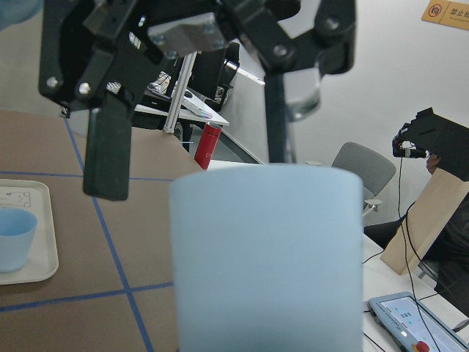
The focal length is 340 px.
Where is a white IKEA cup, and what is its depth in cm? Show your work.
Pixel: (18, 223)
Edge pixels: (18, 209), (18, 268)
Size in pixels = 268 - 209 = 59 px
Actual size ≈ 9.7 cm
Depth = focal length × actual size / size in pixels = 340 × 9.7 / 59 = 55.9 cm
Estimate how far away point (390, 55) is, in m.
2.65
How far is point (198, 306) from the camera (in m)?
0.12
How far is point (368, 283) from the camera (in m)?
1.11
